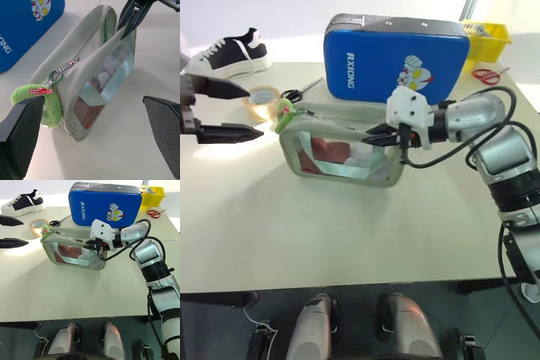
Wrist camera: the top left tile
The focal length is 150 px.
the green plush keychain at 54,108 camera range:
187 mm
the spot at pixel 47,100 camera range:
182 mm
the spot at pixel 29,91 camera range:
178 mm
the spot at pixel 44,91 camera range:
179 mm
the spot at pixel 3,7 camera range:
340 mm
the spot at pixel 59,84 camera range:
190 mm
